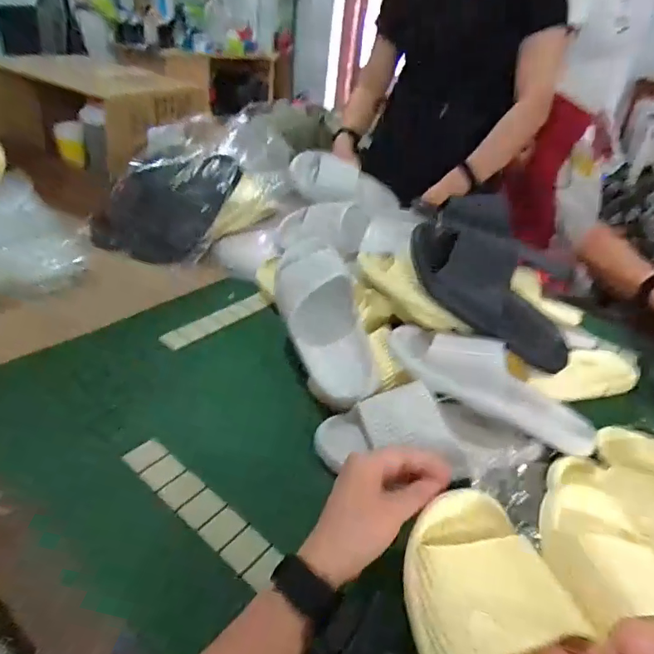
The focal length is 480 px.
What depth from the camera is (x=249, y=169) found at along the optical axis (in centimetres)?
103.6

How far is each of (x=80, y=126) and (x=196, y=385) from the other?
0.86 meters

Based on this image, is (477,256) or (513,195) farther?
(513,195)

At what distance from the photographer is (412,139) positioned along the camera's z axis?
1195 millimetres

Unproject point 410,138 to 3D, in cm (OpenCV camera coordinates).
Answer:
(20.6, -46.7, 119.2)

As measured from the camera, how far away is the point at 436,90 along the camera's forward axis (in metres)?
1.13

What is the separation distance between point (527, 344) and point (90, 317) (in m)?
0.69

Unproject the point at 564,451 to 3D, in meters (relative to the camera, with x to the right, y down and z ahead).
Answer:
(0.281, 0.147, 0.569)

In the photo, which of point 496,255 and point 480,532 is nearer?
point 480,532

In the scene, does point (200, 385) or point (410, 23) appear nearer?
point (200, 385)

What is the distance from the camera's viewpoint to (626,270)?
2.960 feet

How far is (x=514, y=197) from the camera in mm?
1762

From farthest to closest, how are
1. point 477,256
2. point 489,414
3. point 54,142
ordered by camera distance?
point 54,142 > point 477,256 > point 489,414

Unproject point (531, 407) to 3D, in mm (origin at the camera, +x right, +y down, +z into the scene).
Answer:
(245, 96, 576)

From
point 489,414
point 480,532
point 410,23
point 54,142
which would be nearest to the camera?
point 480,532

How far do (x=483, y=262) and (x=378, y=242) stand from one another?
1.433 feet

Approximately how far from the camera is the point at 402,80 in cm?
112.4

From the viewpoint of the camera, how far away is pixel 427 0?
1.02 metres

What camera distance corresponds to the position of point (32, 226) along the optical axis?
0.93 metres

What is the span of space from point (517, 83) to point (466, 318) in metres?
0.60

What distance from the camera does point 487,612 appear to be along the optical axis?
325 mm

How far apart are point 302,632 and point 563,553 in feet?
0.66

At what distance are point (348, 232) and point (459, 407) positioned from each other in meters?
0.31
